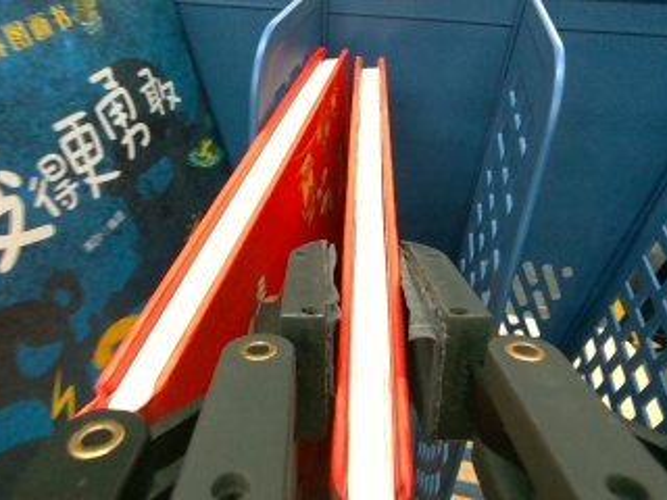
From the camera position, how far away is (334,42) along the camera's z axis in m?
0.197

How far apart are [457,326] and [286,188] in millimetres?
70

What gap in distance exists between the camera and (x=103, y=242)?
169 millimetres

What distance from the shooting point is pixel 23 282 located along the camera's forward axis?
0.139m

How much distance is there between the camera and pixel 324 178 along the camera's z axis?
17.0cm

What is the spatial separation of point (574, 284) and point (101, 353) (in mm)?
246

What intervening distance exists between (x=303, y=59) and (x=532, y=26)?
8.3 centimetres

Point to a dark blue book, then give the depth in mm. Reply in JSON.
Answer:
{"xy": [9, 209], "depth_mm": 133}

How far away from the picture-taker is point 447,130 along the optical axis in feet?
0.703

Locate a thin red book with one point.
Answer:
(369, 259)

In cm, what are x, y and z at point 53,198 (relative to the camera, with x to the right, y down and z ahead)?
(-9.3, -1.7, 14.7)

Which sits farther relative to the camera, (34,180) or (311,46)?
(311,46)

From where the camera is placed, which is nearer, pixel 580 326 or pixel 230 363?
pixel 230 363

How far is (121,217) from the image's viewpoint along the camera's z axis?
0.582 ft

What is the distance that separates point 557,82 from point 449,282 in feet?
0.242

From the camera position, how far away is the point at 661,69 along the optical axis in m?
0.181

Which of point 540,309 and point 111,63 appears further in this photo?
point 540,309

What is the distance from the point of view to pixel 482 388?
68 millimetres

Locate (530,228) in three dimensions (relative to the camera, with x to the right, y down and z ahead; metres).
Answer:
(0.105, -0.012, 0.243)
